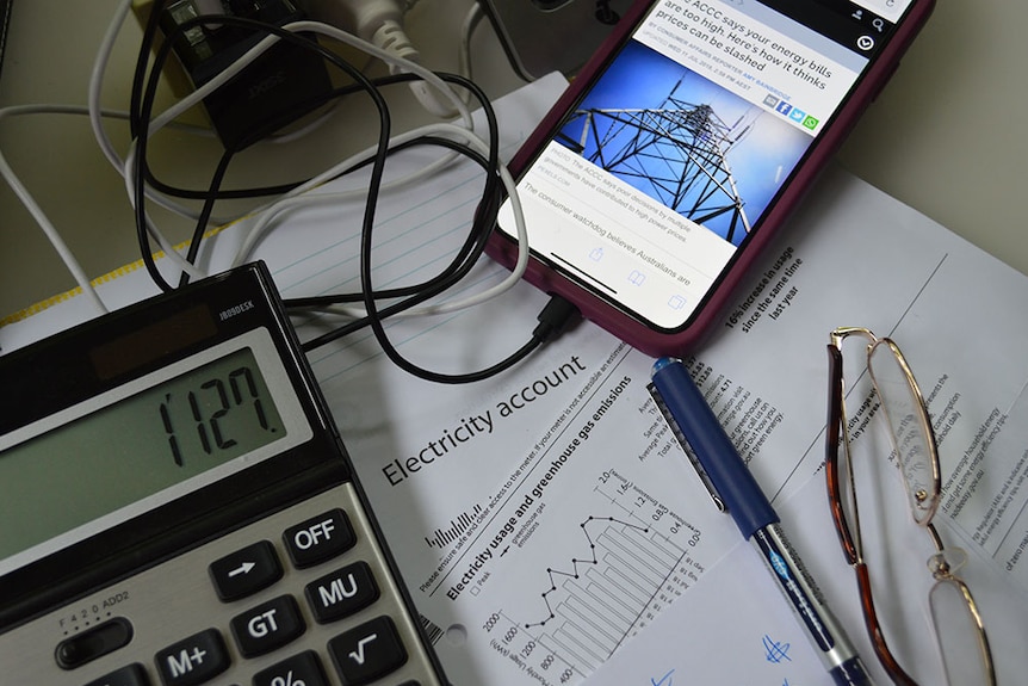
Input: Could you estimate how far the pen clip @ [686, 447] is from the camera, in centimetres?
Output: 38.0 cm.
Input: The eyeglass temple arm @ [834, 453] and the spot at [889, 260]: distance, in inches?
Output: 2.5 in.
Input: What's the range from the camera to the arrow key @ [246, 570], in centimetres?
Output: 34.1 cm.
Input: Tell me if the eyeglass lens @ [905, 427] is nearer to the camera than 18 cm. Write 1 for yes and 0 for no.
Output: 0
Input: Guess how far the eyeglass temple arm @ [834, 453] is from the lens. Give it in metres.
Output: 0.378 m.
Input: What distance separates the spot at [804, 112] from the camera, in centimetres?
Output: 39.9 cm.
